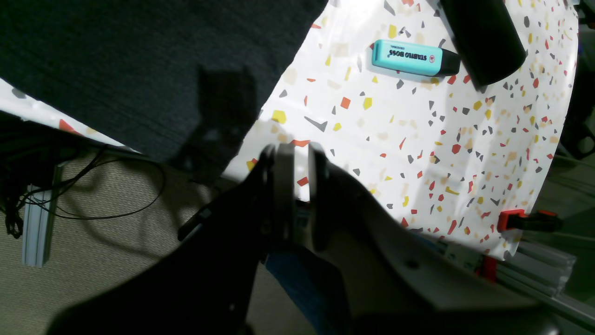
(1) How far is pixel column 478, row 192 beyond pixel column 374, row 21 as seen from the camera in cm? Use a full sentence.
Solution: From the viewpoint, pixel column 478, row 192 is farther than pixel column 374, row 21 by approximately 12.5 centimeters.
